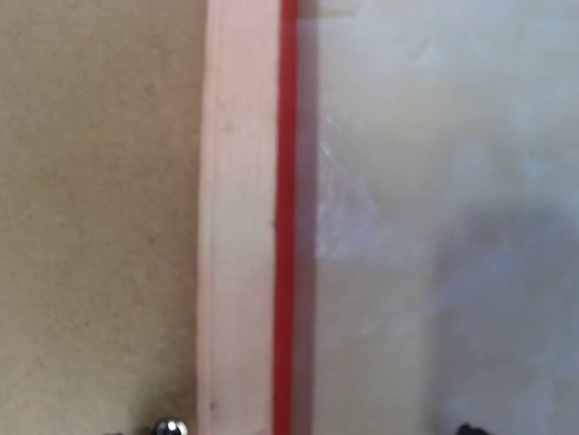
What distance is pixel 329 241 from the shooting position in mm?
102

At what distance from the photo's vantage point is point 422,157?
99 millimetres

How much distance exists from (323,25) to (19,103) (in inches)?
3.44

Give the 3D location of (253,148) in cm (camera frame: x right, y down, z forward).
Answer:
(-0.7, -1.5, 9.7)

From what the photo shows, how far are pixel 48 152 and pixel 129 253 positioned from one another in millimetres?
38

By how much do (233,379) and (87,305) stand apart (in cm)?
4.4

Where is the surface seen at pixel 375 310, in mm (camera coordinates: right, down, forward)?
(20, 20, 99)

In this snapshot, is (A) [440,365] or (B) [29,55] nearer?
(A) [440,365]

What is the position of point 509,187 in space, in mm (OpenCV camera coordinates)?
(49, -7, 95)

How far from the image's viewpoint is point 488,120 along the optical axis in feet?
0.317

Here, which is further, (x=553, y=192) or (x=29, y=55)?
(x=29, y=55)

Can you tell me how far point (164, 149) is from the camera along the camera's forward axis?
0.110 metres

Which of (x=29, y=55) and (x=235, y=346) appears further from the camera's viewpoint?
(x=29, y=55)

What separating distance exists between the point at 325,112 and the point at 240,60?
0.074ft

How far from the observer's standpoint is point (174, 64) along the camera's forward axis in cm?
11.1

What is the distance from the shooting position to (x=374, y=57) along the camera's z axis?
0.102 metres

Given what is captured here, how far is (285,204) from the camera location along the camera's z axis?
9.9 cm

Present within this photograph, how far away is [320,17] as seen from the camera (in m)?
0.105

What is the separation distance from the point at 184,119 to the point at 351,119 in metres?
0.040

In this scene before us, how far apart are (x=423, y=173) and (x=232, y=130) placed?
0.141 ft

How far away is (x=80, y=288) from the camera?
0.365 ft
